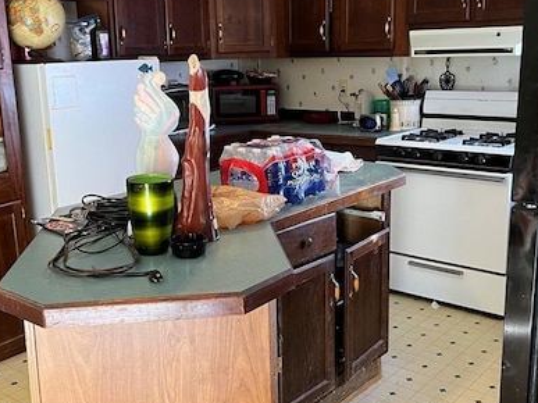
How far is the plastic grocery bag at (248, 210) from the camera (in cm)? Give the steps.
Edges: (212, 204), (285, 204)
True span ≈ 23.0 cm
Apparent span = 285 − 212 = 73 px
Focal length ≈ 630 px
Distance from the camera = focal length × true span ÷ apparent span = 630 × 23.0 ÷ 73 = 198.5 cm
